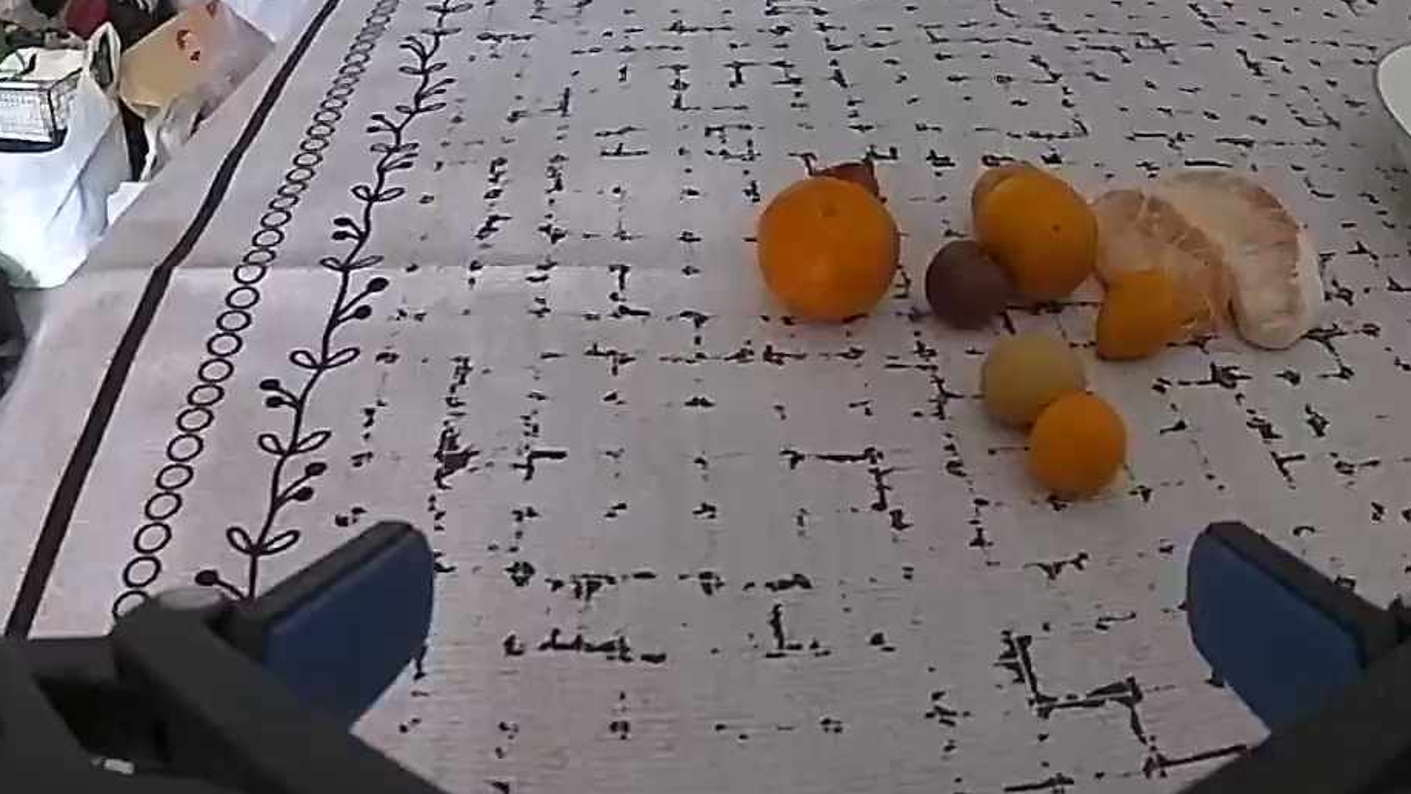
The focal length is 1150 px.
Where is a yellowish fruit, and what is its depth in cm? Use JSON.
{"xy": [1148, 305], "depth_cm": 32.5}
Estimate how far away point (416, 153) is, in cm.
39.7
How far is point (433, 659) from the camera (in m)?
0.226
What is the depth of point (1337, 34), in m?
0.555
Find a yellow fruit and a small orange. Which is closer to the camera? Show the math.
Yellow fruit: at (1079, 437), depth: about 27.8 cm
Small orange: at (823, 228), depth: about 32.4 cm
Comparison: 27.8 < 32.4
Closer to the camera: yellow fruit
